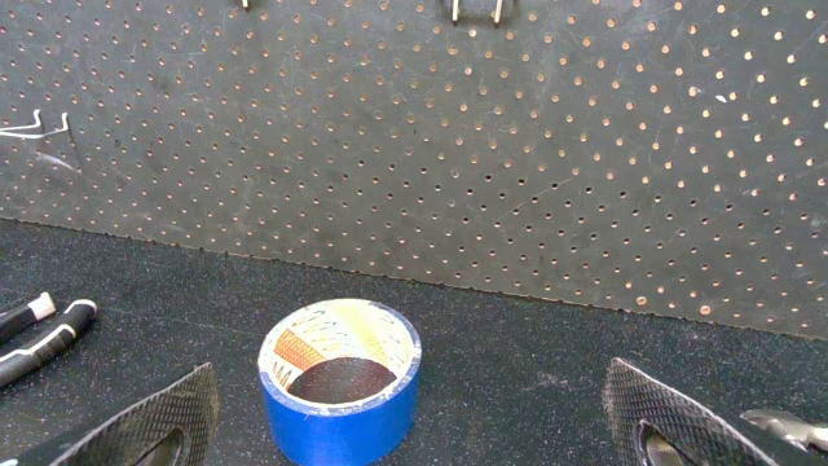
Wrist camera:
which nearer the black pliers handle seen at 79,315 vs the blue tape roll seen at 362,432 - The blue tape roll.
